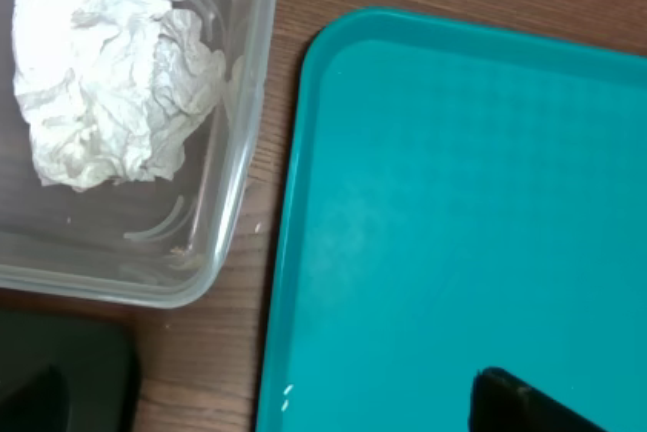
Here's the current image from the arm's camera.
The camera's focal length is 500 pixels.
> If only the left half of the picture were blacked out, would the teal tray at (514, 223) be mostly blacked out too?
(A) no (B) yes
(A) no
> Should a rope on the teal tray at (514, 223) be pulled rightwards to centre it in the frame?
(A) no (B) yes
(A) no
